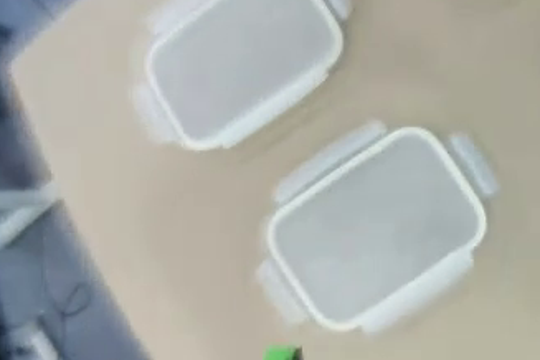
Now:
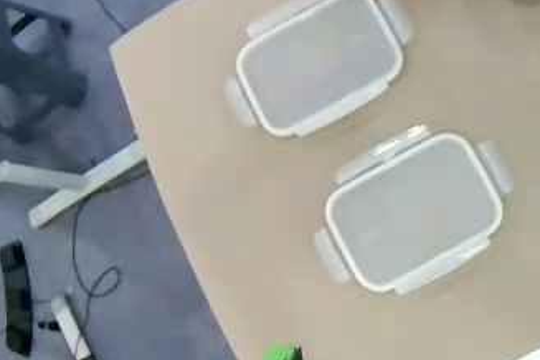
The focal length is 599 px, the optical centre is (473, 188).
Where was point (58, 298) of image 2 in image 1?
[31, 321]
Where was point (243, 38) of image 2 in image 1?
[150, 36]
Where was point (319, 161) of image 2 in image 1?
[255, 176]
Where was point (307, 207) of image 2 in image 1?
[246, 234]
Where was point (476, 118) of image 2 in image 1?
[443, 104]
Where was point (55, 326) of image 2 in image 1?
[31, 351]
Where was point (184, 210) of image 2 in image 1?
[107, 251]
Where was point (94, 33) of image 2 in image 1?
hidden
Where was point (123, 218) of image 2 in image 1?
hidden
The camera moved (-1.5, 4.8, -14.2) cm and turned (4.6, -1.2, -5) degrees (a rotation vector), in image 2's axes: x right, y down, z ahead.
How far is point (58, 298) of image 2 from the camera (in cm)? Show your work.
In image 1: (31, 321)
Lens distortion: too large to triangulate
Depth ≈ 153.0 cm
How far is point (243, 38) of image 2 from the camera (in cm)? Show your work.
In image 1: (150, 36)
Lens distortion: too large to triangulate
Depth ≈ 69.8 cm
